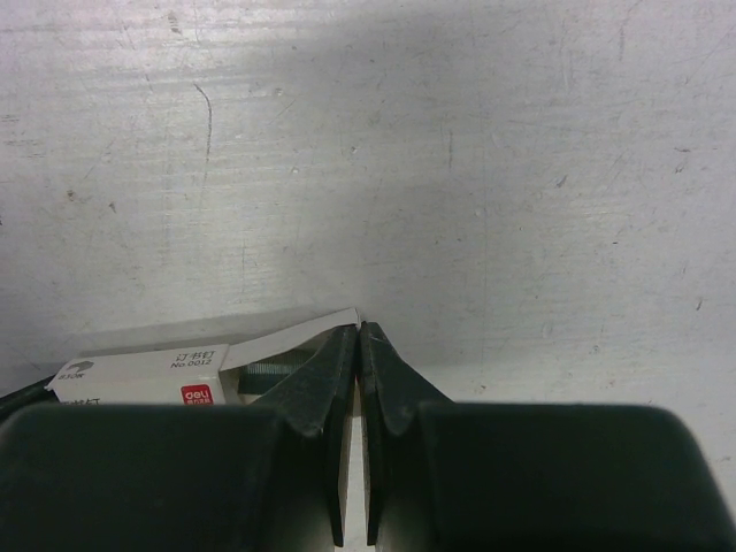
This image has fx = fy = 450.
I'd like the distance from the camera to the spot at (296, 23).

Looks like 11.5 cm.

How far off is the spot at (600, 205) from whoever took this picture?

Its depth is about 13.9 cm.

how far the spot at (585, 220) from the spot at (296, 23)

Just about 10.2 cm.

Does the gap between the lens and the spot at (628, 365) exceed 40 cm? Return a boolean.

False

